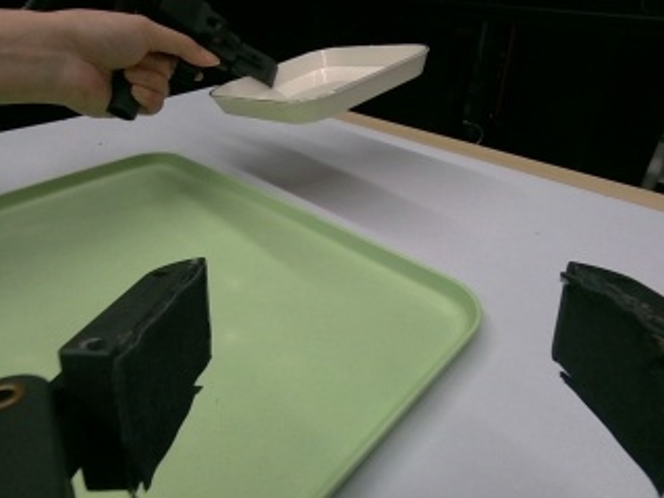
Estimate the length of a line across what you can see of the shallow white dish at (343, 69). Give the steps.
Physical size ≈ 17.1 cm
Opposite edges: (232, 113), (427, 48)
Size in the image = √((427 - 232)² + (113 - 48)²) = 206 px
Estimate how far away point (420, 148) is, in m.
0.522
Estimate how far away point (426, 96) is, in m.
1.674
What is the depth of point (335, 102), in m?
0.319
